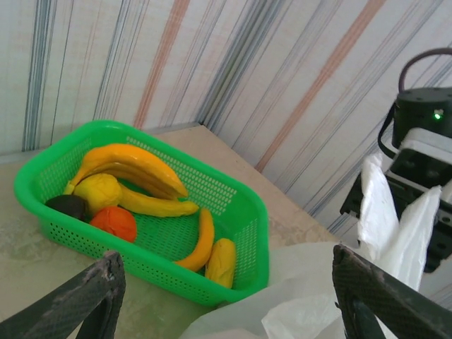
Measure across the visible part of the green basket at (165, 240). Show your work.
Physical size ≈ 37.7 cm
Edges: (33, 158), (268, 259)
Size in the image = √((268 − 33)² + (259 − 158)²) = 256 px
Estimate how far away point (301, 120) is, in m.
0.820
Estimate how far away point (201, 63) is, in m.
0.772
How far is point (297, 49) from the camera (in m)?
0.778
